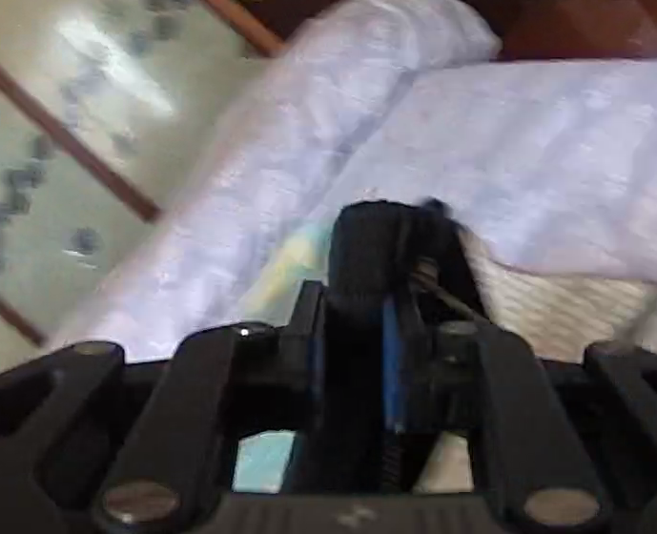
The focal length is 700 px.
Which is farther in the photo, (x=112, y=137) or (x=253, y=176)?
(x=112, y=137)

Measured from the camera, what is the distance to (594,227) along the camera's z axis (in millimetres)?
406

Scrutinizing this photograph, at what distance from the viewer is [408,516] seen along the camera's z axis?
60 mm

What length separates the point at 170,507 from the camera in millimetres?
61

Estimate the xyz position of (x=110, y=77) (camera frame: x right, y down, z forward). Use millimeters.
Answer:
(-665, -554, 2037)

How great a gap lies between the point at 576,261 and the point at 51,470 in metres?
0.372

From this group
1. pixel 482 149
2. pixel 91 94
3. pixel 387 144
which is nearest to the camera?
pixel 482 149

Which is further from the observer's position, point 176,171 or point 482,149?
point 176,171

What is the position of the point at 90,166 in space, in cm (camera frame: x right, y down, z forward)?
(-73.3, -29.0, 209.6)

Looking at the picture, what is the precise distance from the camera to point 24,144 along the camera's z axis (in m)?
2.056

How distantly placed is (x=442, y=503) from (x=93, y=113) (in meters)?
2.172

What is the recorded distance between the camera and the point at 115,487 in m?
0.064

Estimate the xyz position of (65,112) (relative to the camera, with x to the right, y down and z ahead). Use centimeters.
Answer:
(-80.7, -44.6, 204.2)

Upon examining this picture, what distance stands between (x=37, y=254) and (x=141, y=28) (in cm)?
78.3

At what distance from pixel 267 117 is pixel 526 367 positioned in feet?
3.447

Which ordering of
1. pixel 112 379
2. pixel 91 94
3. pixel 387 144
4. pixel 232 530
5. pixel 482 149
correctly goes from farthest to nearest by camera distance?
pixel 91 94, pixel 387 144, pixel 482 149, pixel 112 379, pixel 232 530

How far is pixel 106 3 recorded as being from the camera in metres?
1.988

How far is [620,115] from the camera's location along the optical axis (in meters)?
0.465

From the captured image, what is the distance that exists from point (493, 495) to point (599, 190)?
0.401 m

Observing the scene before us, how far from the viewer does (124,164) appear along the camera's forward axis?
2.101m

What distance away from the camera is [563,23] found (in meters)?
2.029

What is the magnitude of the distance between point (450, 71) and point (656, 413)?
2.889ft
